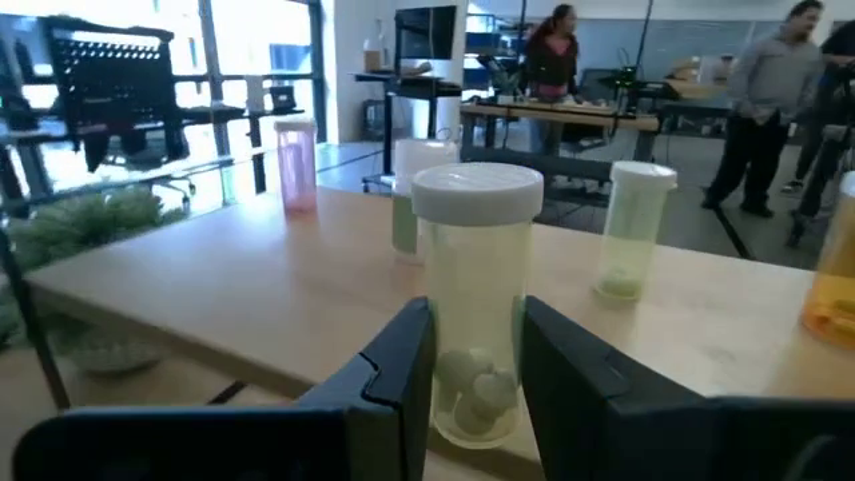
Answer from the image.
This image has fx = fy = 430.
**If I put my fingers on the right side of the pink bottle @ (295, 131), from the camera's view, are they between the pink bottle @ (295, 131) and the orange bottle @ (830, 306)?**
Yes

**If a vertical line is drawn on the image halfway between the pink bottle @ (295, 131) and the orange bottle @ (830, 306), is the orange bottle @ (830, 306) to its right or left?**
Right

